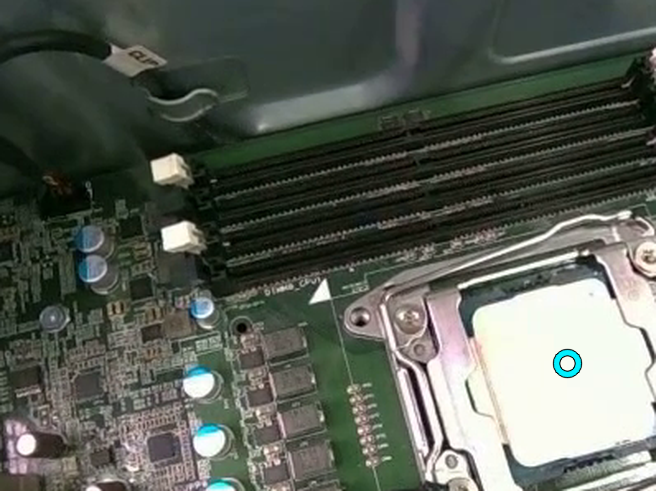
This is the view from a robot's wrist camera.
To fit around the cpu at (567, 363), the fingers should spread 4.4 cm.
